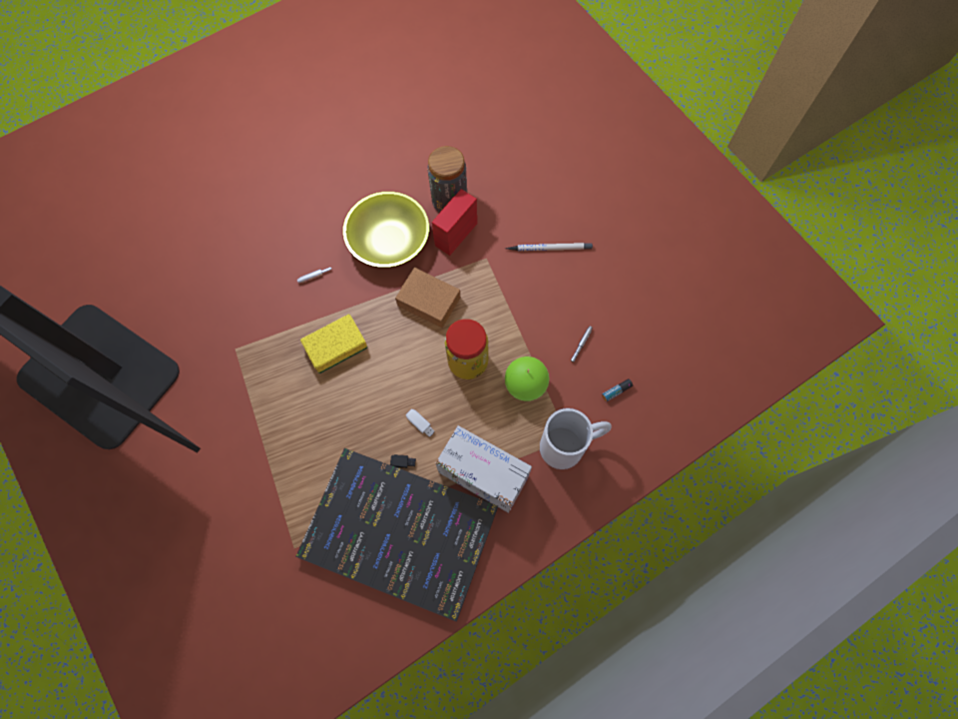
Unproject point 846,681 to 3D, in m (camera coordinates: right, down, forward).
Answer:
(0.829, 0.726, 1.535)

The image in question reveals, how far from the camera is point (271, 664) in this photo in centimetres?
94.6

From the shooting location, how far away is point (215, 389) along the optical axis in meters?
1.08

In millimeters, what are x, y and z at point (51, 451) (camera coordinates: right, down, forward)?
(-662, 143, 1053)

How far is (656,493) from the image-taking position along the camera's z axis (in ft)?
5.52

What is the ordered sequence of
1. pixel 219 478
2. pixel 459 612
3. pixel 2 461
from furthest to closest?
1. pixel 2 461
2. pixel 219 478
3. pixel 459 612

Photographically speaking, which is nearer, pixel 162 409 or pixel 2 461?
pixel 162 409

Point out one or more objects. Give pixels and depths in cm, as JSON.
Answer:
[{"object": "jar", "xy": [466, 349], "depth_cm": 99.2}, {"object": "battery", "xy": [617, 389], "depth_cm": 106.2}]

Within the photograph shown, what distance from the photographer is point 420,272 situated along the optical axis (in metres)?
1.12

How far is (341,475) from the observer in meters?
1.02

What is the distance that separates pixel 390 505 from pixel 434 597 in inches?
5.69

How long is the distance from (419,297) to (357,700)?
0.60m

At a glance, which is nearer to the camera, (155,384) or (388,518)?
(388,518)

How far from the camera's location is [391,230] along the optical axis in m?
1.18

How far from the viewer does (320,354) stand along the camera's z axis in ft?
3.52

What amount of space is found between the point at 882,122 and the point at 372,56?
5.285 feet

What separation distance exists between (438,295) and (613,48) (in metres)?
0.63

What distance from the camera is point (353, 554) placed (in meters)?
0.98
